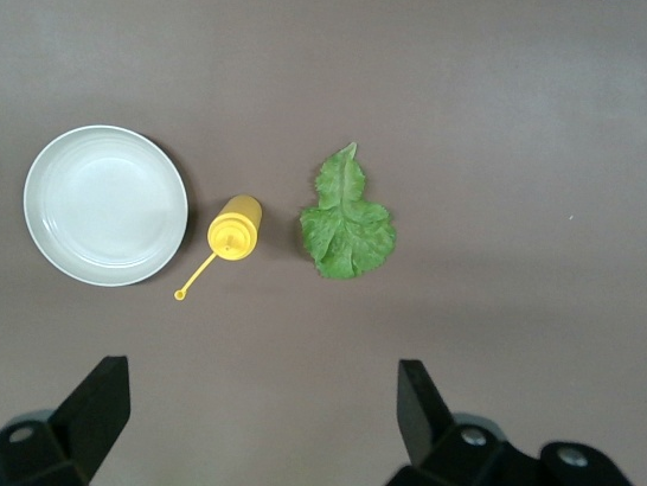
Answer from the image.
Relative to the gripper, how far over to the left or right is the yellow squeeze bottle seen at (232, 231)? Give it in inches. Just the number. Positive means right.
-1.9
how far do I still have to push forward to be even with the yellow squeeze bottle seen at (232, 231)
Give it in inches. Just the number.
10.8
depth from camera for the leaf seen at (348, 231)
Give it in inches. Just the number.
22.6
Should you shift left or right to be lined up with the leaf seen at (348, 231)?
right
